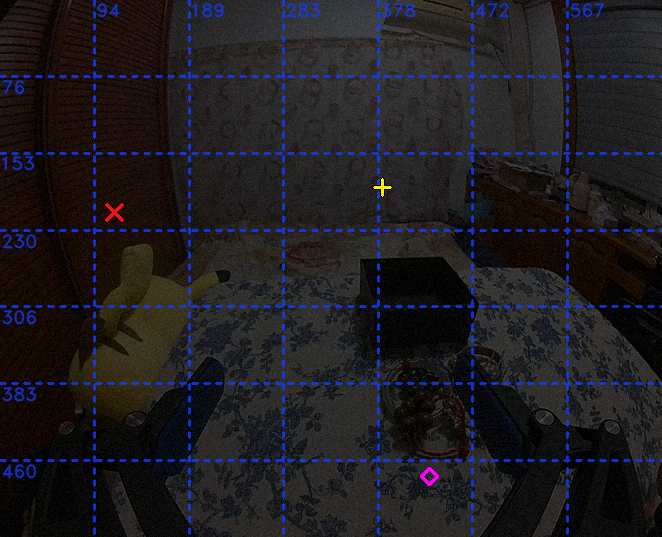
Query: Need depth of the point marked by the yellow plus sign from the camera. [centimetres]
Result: 219.7
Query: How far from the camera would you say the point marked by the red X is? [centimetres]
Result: 75.2
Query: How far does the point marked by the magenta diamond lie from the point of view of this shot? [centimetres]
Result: 17.7
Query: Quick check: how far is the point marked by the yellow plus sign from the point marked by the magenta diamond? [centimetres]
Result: 220.6
